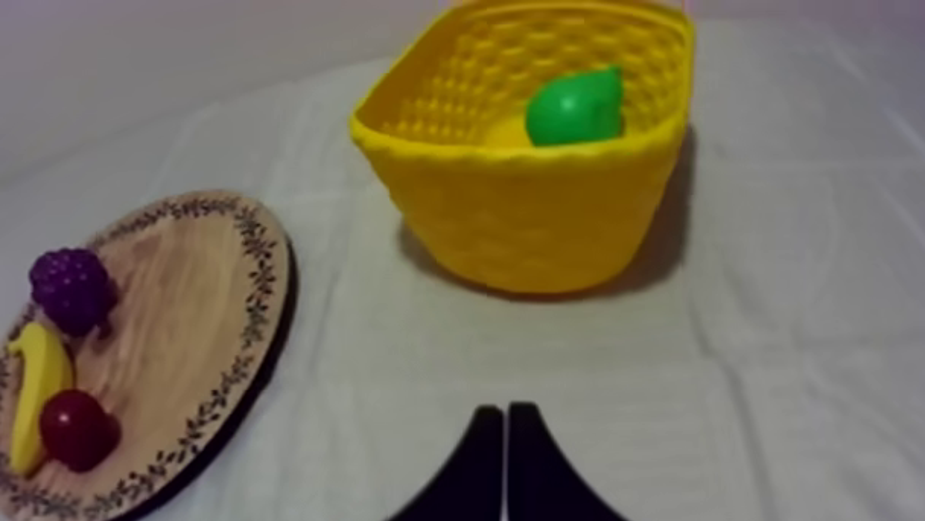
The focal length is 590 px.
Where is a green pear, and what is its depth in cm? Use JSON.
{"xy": [575, 108], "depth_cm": 38.2}
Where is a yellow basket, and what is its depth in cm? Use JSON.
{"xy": [518, 214], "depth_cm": 28.7}
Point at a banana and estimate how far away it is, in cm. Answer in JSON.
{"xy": [34, 395], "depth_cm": 28.5}
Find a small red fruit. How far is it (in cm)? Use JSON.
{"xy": [78, 428], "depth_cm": 26.7}
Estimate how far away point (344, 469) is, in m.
0.279
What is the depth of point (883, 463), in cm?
24.6
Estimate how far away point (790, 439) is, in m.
0.265
